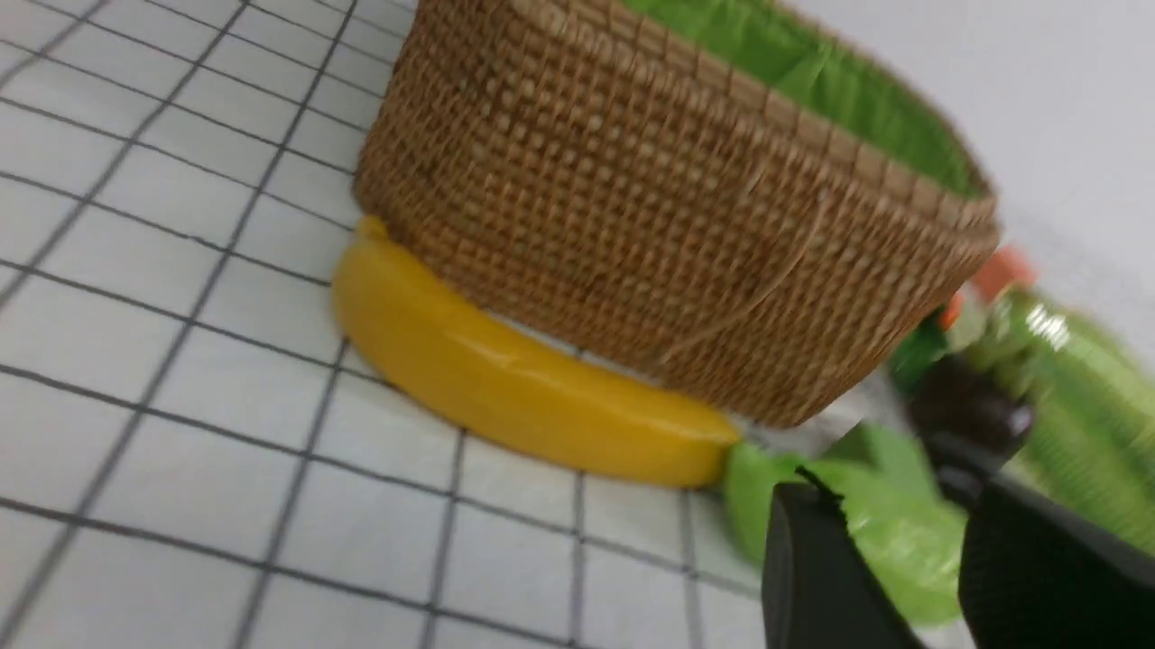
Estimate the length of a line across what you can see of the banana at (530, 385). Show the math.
Physical size ≈ 16.0 cm
Edge pixels: (334, 275), (707, 485)
Size in pixels = sqrt((707 - 334)^2 + (485 - 275)^2) = 428 px
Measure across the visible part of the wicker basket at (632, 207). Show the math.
Physical size ≈ 23.4 cm
Edge pixels: (388, 90), (930, 310)
Size in pixels = sqrt((930 - 388)^2 + (310 - 90)^2) = 585 px
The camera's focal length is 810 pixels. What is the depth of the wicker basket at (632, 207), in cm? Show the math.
Depth = focal length * physical size / size in pixels = 810 * 23.4 / 585 = 32.4 cm
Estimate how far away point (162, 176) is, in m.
0.31
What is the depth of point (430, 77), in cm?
30.0
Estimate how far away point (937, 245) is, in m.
0.31
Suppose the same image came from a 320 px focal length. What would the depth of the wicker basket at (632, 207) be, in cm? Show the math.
Depth = focal length * physical size / size in pixels = 320 * 23.4 / 585 = 12.8 cm
